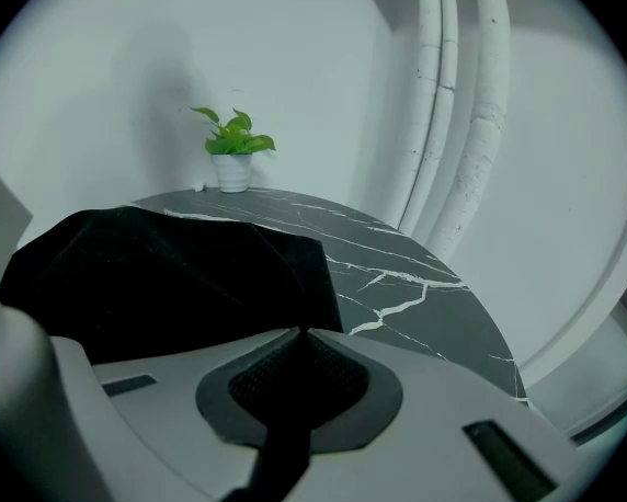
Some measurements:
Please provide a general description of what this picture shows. The picture shows a gripper facing a dark, white-veined table that holds a soft-looking black item and a small potted plant, with white pipes running along the wall behind it.
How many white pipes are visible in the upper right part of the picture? There are three white pipes.
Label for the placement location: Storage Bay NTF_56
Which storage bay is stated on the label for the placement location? Storage Bay NTF_56
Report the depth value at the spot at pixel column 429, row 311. 142 mm
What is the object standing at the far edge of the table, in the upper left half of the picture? It is a small green plant in a white pot.
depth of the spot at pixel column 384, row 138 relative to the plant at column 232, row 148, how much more 295 mm
